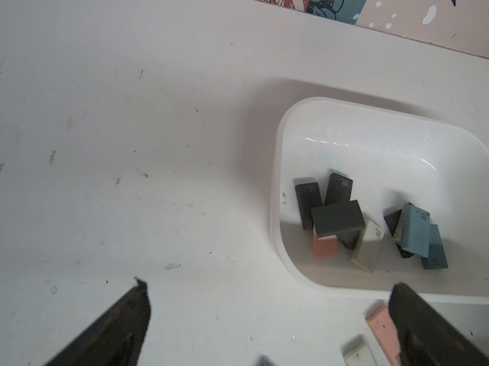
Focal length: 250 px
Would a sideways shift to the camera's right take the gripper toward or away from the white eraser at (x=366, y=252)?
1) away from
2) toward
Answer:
2) toward
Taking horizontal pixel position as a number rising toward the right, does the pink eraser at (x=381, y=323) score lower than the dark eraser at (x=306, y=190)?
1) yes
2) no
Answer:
2) no
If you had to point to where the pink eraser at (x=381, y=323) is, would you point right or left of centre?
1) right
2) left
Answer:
1) right
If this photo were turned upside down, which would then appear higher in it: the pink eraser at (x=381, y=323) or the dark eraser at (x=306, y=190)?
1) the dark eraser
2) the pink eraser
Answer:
2) the pink eraser
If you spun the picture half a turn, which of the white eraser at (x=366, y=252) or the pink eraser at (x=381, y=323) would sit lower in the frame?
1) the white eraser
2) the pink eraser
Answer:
1) the white eraser
